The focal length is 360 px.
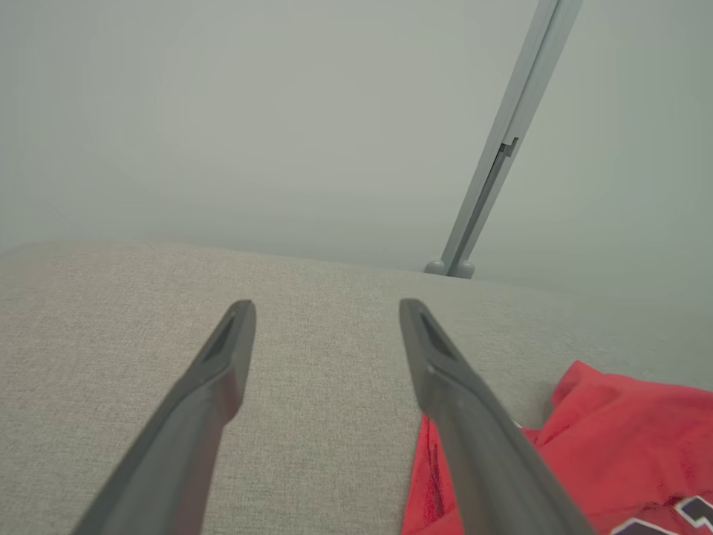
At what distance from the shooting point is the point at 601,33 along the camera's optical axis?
0.600 metres

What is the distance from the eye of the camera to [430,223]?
0.749m

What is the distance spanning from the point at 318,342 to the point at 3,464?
0.216m

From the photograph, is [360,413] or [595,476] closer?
[595,476]

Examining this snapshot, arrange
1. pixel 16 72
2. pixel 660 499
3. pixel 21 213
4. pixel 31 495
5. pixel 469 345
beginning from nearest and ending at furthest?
pixel 31 495 → pixel 660 499 → pixel 469 345 → pixel 16 72 → pixel 21 213

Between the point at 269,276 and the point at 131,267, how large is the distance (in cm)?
14.3

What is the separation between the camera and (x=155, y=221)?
68.8 cm

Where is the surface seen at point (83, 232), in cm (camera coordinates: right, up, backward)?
(-53.9, 7.1, -68.4)

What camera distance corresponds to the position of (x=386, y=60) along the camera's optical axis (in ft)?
1.928

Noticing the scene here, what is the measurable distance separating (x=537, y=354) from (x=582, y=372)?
0.083 meters

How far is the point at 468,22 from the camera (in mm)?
571

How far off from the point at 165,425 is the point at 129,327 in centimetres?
27.2

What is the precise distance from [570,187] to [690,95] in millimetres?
241

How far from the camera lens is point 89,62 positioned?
1.771 ft

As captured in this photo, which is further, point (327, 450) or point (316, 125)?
point (316, 125)

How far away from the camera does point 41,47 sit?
520 mm

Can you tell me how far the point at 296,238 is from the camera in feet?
2.424

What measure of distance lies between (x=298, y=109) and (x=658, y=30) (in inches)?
23.43

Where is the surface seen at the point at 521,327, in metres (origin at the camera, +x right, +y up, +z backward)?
(0.176, -0.064, -0.396)

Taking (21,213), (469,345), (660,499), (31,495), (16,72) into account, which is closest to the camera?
(31,495)

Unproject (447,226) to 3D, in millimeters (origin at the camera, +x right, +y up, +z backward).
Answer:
(183, 83, -757)

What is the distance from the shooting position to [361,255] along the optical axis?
772mm
